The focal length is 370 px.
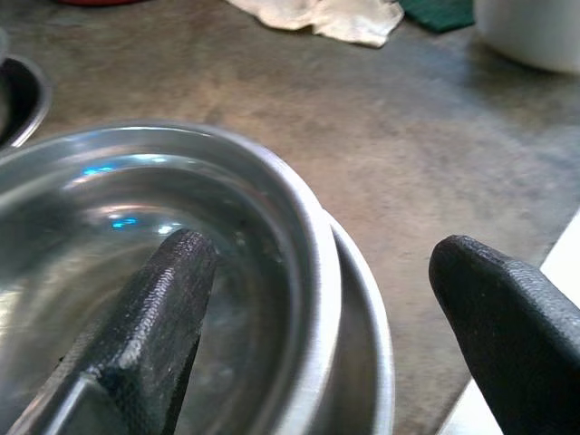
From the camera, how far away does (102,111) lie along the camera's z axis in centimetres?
25.5

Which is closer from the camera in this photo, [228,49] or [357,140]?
[357,140]

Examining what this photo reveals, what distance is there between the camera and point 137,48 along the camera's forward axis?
315 millimetres

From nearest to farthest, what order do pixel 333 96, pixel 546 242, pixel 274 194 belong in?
1. pixel 274 194
2. pixel 546 242
3. pixel 333 96

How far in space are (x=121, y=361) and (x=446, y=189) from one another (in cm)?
17.8

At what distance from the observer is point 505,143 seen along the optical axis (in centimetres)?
21.4

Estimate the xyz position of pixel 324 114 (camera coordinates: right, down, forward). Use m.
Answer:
(0.022, -0.065, 0.241)

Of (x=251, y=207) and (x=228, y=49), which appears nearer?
(x=251, y=207)

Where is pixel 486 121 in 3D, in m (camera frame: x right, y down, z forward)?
(0.121, -0.057, 0.227)

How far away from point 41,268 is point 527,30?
0.994 ft

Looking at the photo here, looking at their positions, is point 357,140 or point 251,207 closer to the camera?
point 251,207

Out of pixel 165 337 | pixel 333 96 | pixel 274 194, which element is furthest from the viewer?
pixel 333 96

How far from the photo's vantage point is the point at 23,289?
14.8 centimetres

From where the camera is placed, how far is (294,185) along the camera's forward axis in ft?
0.41

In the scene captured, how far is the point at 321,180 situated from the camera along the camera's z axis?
202 mm

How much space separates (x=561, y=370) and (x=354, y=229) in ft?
0.41

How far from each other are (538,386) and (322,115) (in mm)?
202

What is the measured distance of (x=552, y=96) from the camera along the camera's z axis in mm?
239

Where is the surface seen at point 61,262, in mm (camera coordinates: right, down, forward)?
(-96, 20, 153)

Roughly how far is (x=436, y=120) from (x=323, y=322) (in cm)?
18.2

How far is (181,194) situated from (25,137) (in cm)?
11.1

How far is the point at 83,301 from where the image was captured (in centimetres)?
15.4

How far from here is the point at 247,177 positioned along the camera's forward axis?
0.451 ft
